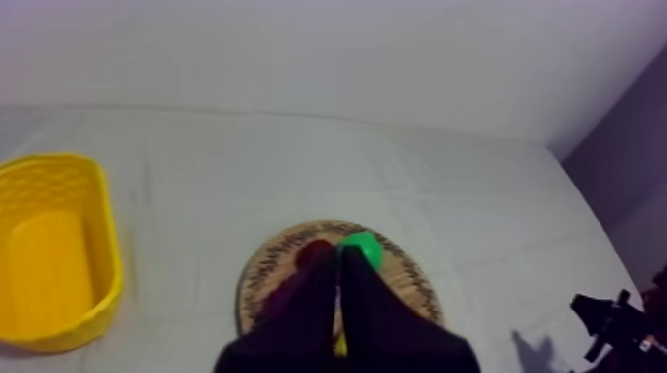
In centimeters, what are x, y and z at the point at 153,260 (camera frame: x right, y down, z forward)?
(-25.3, 10.0, 49.4)

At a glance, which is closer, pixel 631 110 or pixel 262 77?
pixel 262 77

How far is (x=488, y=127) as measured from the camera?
1.061m

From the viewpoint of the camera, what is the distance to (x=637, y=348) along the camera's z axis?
0.423 meters

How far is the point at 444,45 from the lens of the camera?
77.0cm

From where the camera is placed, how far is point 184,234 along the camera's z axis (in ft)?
1.771

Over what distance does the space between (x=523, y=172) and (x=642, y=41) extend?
69.5 cm

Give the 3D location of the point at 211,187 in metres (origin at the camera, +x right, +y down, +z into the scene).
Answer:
(-0.199, -0.003, 0.613)

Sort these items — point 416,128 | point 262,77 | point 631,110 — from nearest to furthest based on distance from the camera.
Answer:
point 262,77
point 416,128
point 631,110

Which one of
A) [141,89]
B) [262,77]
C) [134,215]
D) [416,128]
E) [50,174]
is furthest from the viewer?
[416,128]

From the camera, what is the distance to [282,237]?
58.5 centimetres

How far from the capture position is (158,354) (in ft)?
1.358

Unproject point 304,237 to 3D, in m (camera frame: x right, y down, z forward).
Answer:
(-0.045, 0.076, 0.603)

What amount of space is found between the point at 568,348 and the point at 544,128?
2.562 feet

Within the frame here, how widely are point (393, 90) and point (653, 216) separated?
1453 mm

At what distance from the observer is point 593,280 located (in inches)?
33.52

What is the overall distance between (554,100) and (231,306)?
1.102 m

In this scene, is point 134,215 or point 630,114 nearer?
point 134,215

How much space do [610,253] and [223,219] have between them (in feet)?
3.768

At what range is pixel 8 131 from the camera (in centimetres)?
49.9

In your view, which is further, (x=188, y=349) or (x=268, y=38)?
(x=268, y=38)

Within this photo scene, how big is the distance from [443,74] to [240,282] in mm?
638

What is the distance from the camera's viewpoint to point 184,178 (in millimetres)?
604
